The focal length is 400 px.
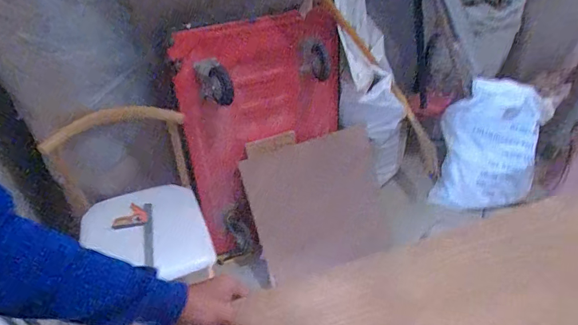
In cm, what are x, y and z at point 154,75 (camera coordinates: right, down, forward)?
(-42.5, -27.5, 125.9)

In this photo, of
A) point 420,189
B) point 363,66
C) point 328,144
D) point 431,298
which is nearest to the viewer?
point 431,298

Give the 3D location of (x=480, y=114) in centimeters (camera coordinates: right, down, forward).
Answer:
(75.0, -18.7, 159.9)

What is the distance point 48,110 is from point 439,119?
1434 mm

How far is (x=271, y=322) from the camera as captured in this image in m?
0.566

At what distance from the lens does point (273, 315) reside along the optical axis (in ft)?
1.891

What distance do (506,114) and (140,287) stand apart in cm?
148.3

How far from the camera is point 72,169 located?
1236mm

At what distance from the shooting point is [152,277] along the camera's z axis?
0.505 metres

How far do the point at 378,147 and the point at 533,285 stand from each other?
3.695 feet

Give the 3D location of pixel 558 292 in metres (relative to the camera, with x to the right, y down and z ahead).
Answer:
(0.410, 0.197, 0.625)

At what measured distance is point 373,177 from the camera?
1.795 meters

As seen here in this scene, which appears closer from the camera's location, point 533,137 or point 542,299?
point 542,299

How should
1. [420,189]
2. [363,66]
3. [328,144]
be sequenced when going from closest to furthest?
[363,66] < [328,144] < [420,189]

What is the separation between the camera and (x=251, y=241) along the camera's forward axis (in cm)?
156.1

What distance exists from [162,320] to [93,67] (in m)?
0.871

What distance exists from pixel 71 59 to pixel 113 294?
858mm

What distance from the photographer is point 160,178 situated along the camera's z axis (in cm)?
138.6

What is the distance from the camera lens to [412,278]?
2.074ft

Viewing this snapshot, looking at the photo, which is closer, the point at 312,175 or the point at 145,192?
the point at 145,192

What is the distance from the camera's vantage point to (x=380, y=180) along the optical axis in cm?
182.4

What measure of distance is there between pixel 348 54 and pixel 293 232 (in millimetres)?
879
